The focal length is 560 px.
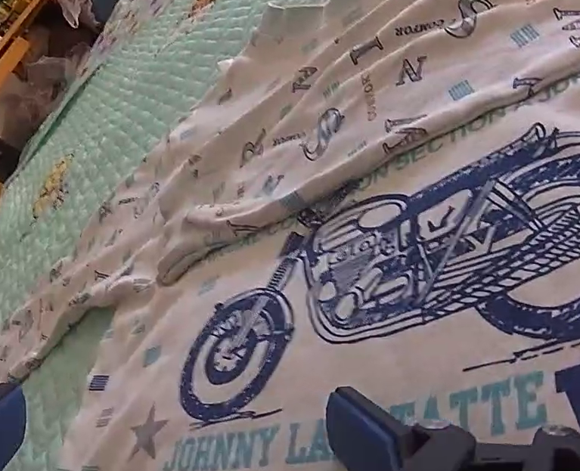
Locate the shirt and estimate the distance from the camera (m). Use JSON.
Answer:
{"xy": [443, 258], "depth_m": 0.172}

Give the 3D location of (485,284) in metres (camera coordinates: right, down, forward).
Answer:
(0.057, 0.013, 0.155)

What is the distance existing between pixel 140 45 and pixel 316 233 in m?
0.680

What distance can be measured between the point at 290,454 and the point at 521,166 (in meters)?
0.116

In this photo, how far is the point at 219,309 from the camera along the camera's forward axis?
0.241 metres

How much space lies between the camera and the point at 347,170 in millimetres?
231

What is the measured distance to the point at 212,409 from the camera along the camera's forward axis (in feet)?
0.673

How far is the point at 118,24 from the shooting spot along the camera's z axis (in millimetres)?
1136

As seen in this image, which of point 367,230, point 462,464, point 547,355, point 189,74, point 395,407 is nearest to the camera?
point 462,464

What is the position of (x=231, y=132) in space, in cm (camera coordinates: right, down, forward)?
(-3.3, -6.1, 32.9)

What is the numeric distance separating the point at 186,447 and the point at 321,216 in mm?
107

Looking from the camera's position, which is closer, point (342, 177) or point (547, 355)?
point (547, 355)

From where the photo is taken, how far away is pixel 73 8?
2.075m

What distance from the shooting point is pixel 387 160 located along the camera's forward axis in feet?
0.727

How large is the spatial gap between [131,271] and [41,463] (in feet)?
0.413

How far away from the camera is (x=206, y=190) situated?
12.80 inches

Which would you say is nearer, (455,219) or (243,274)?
(455,219)

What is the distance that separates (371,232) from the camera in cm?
20.4
